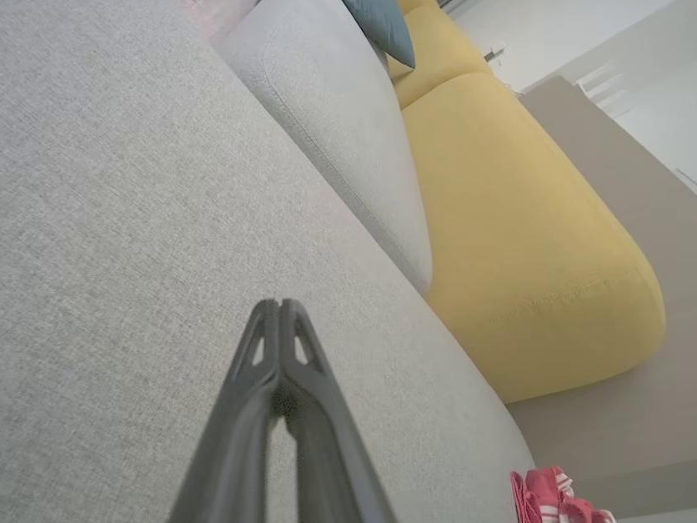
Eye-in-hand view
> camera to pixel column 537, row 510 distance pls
That's 50.6 cm.
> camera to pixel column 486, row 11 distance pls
That's 270.2 cm.
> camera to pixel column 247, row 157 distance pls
That's 31.6 cm.
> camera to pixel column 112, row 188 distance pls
That's 18.7 cm.
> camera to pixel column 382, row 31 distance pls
That's 159.1 cm.
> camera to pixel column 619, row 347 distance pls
That's 82.8 cm.
